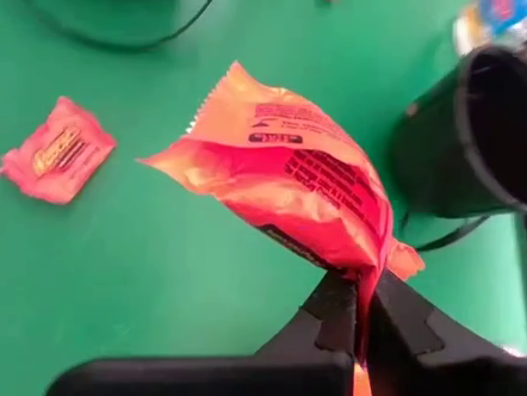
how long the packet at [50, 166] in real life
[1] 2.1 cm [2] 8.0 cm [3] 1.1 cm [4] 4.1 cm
2
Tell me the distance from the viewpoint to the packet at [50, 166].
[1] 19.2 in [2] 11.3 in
2
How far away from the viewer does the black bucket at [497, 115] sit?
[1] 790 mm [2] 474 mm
2
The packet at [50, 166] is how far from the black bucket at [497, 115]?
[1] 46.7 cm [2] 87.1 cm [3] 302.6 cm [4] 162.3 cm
1
